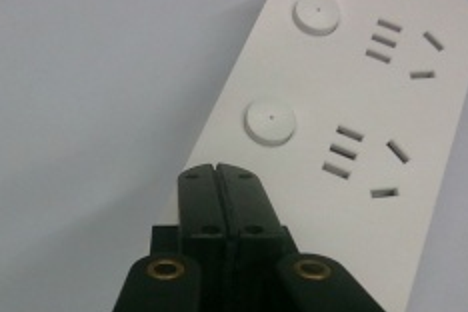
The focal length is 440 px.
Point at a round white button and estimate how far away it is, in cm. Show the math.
Pixel: (271, 117)
Endpoints: (245, 123), (295, 123)
Span in pixels = 295 - 245 = 50 px
Physical span ≈ 1.4 cm
Depth = focal length · physical span / span in pixels = 440 · 1.4 / 50 = 12.3 cm
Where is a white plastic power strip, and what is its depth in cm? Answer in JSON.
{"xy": [335, 117], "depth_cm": 12.8}
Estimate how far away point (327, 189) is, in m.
0.121
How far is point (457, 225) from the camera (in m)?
0.151
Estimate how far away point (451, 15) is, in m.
0.140
